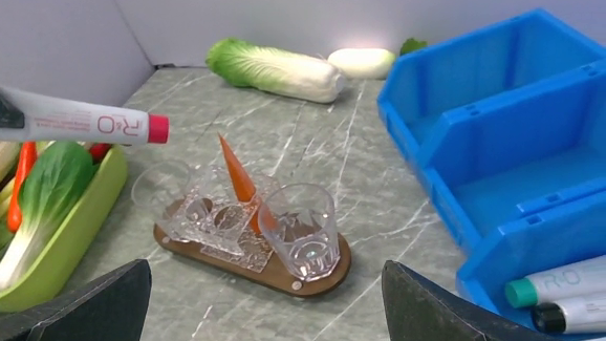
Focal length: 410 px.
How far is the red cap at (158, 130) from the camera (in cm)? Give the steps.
Physical size ≈ 2.6 cm
Edges: (158, 143), (159, 116)
Size in pixels = √((159 − 158)² + (143 − 116)²) = 27 px
Distance from the camera = focal length × physical size ÷ size in pixels = 410 × 2.6 ÷ 27 = 39.5 cm
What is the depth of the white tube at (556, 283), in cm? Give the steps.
Physical size ≈ 3.0 cm
Edges: (554, 269), (560, 299)
Size in pixels = √((560 − 554)² + (299 − 269)²) = 31 px
Distance from the camera = focal length × physical size ÷ size in pixels = 410 × 3.0 ÷ 31 = 39.7 cm
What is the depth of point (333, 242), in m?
0.489
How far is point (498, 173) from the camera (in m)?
0.535
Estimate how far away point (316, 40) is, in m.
0.785
